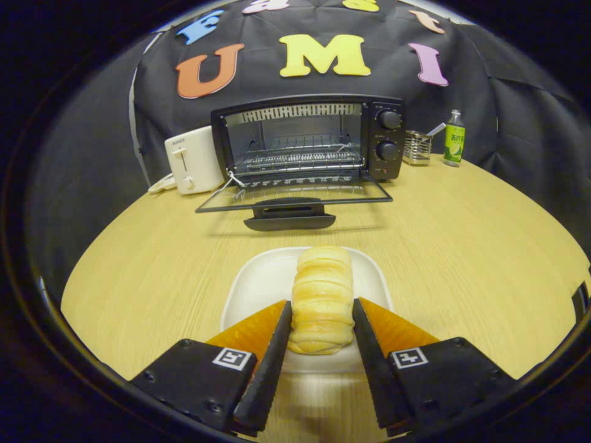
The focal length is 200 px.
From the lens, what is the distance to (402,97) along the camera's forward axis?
556 mm

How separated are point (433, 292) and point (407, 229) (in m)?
0.114

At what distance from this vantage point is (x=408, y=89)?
530 millimetres

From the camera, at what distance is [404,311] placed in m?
0.137

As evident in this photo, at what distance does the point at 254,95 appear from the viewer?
60.7 cm

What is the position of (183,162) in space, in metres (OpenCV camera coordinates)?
(-0.245, -0.145, 0.370)

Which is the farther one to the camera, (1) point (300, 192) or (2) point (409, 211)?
(1) point (300, 192)

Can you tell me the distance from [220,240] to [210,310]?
0.119 meters

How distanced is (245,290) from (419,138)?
20.98 inches

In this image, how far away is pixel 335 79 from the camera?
0.557 m

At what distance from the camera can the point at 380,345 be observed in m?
0.076

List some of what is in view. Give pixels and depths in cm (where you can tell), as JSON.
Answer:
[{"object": "white plate", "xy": [260, 283], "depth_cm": 19.0}, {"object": "small metal mesh holder", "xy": [416, 147]}, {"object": "wooden worktop", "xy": [466, 245], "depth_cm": 18.9}, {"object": "black toaster oven", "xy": [309, 138], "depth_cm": 50.0}, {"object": "long ridged bread roll", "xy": [321, 296], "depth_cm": 13.9}, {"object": "dark handle", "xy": [290, 216], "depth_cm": 24.5}]

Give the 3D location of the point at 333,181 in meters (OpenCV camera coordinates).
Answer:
(0.066, -0.082, 0.345)

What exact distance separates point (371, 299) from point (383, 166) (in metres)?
0.270

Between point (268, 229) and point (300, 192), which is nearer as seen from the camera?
point (268, 229)

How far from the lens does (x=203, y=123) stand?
660mm

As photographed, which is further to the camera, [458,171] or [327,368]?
[458,171]

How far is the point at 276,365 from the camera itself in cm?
7.7
